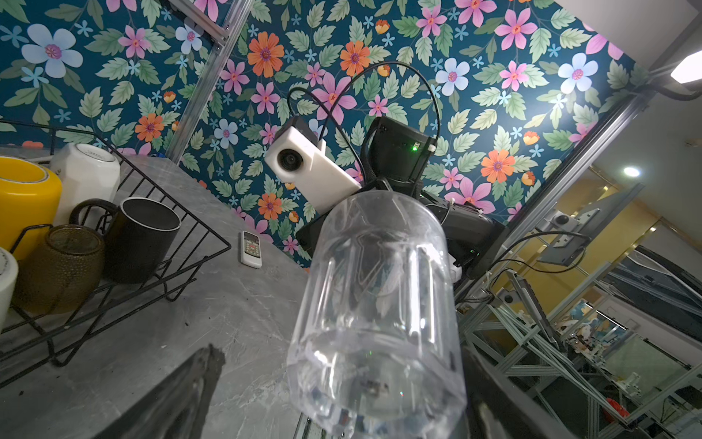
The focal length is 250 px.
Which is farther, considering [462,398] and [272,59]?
[272,59]

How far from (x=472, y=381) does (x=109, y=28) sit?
808mm

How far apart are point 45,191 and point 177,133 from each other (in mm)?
607

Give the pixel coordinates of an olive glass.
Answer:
[62,266]

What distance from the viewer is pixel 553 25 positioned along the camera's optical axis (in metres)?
0.618

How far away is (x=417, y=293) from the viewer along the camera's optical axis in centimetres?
9.9

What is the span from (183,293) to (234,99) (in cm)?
60.8

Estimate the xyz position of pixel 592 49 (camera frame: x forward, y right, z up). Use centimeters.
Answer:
(61.3, 64.0, 40.4)

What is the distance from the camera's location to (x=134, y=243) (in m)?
0.343

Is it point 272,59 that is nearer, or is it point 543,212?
point 543,212

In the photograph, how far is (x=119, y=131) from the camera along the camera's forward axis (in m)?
0.655

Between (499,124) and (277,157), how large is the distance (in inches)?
28.48

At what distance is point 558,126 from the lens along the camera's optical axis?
656 millimetres

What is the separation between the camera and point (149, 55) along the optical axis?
0.612 metres

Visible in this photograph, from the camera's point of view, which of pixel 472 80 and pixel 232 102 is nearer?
pixel 472 80

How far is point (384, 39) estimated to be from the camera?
0.695m

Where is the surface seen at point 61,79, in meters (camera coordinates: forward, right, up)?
(0.498, -0.561, 0.273)

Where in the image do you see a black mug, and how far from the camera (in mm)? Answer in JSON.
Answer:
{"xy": [140, 239], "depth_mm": 343}

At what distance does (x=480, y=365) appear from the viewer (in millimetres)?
85
